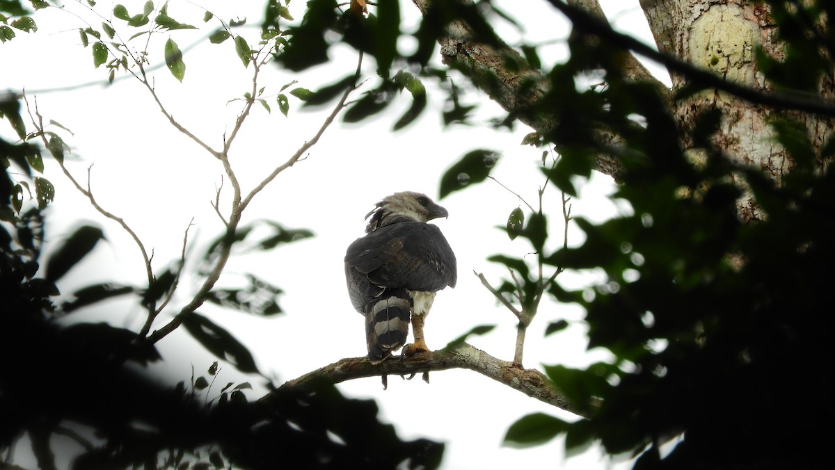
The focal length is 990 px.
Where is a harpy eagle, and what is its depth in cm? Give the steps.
Position in the image: (398, 271)
Opposite edges: (380, 361), (410, 191)
Size in the image = √((410 − 380)² + (361 − 191)²) = 173 px
True size ≈ 81.0 cm
Depth = focal length × true size ÷ size in the image = 990 × 81.0 ÷ 173 = 463.5 cm
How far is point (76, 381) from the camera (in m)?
1.789
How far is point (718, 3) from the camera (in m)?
3.345
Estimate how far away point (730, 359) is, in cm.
197.5
